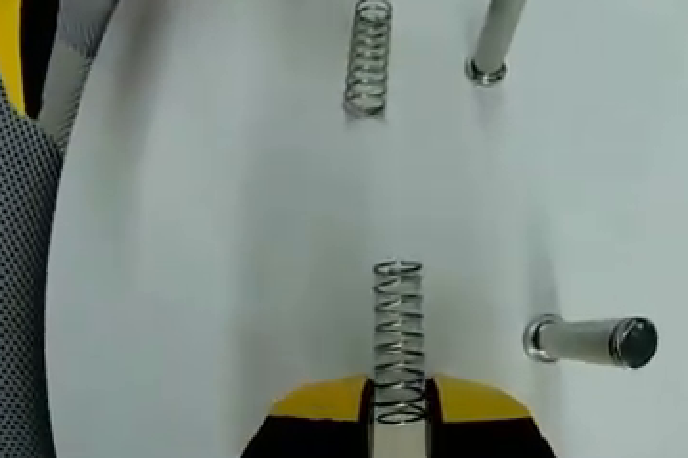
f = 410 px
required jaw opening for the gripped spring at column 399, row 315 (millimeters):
15
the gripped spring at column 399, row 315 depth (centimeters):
13
